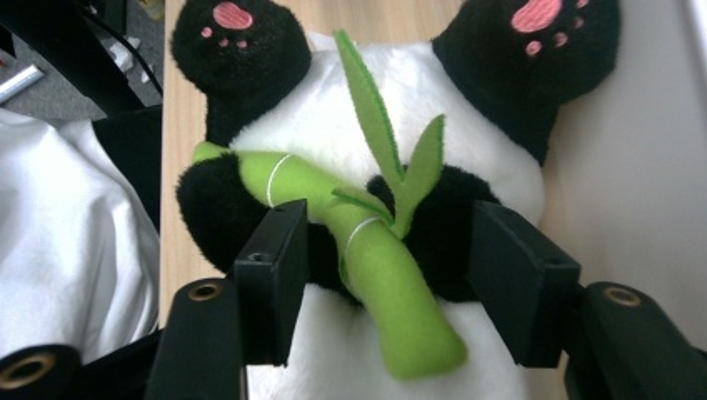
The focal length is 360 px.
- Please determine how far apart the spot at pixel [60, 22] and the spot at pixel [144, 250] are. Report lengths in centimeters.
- approx 25.3cm
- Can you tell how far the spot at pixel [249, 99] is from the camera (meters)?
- 0.142m, roughly.
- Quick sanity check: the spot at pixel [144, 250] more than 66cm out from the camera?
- Nope
